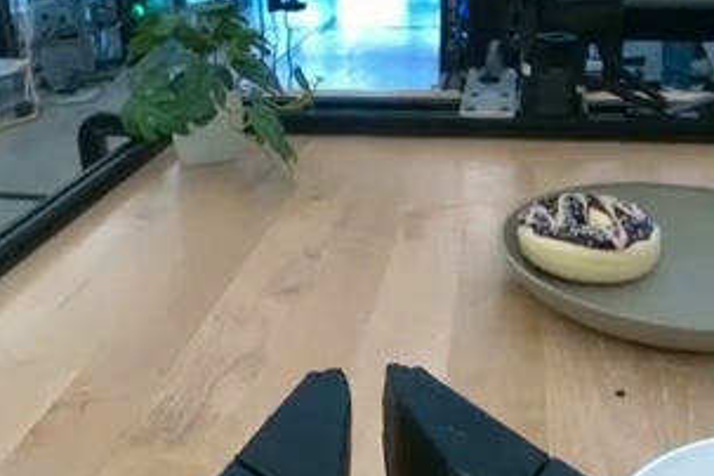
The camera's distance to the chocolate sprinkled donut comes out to 17.2in.
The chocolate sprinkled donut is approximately 3.1in in width.
